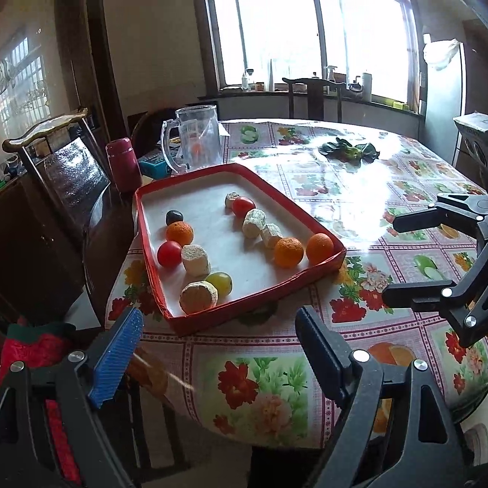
Question: To pick up the pale cylinder, how wide is it across?
(A) 28 millimeters
(B) 58 millimeters
Answer: A

Question: The green grape-like fruit and the table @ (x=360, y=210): which one is nearer to the camera?
(A) the green grape-like fruit
(B) the table
Answer: A

Question: Which is more close to camera, the pale cylinder or the dark red flask?
(A) the pale cylinder
(B) the dark red flask
Answer: A

Question: What's the camera's distance to the red tomato?
(A) 383 millimeters
(B) 264 millimeters
Answer: B

